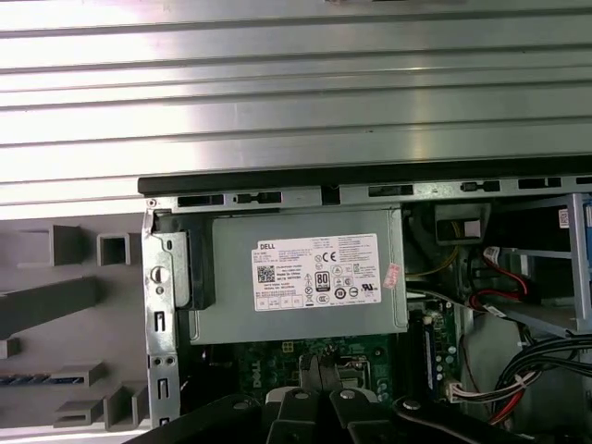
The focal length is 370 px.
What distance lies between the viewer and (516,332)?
0.380 m

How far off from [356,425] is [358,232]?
0.470 ft

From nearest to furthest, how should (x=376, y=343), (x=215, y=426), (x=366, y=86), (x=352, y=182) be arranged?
1. (x=215, y=426)
2. (x=352, y=182)
3. (x=376, y=343)
4. (x=366, y=86)

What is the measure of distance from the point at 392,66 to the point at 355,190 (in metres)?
0.238

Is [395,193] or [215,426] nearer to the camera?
[215,426]

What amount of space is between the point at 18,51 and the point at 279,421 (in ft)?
1.544

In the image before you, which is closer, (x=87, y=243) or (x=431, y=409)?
(x=431, y=409)

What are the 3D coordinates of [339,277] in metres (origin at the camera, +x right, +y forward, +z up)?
(0.027, 0.224, -0.030)

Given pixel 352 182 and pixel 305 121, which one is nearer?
pixel 352 182

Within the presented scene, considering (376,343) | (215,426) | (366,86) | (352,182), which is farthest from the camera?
(366,86)

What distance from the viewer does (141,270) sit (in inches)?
14.64

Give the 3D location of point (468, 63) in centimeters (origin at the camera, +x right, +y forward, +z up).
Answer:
(18.7, 39.0, 17.6)

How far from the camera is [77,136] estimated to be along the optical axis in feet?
1.246

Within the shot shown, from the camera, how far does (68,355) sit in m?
0.366

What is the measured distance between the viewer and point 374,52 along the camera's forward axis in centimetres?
38.8

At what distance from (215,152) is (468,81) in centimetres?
28.0

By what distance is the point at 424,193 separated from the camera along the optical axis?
21.7 cm

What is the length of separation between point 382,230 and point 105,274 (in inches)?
11.38

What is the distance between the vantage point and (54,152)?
0.379 metres

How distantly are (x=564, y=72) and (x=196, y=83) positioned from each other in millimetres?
395

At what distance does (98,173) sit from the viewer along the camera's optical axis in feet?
1.244

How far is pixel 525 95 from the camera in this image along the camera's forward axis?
39.0 cm

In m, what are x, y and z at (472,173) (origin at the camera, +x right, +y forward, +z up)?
(0.105, 0.216, 0.032)
